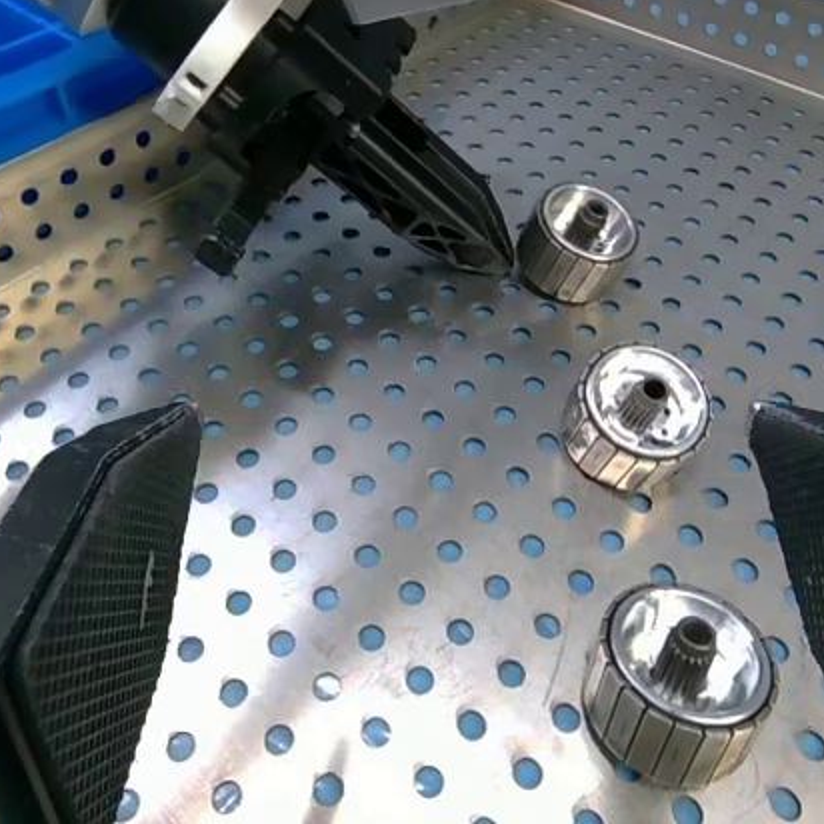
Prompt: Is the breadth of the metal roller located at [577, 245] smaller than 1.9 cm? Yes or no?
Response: no

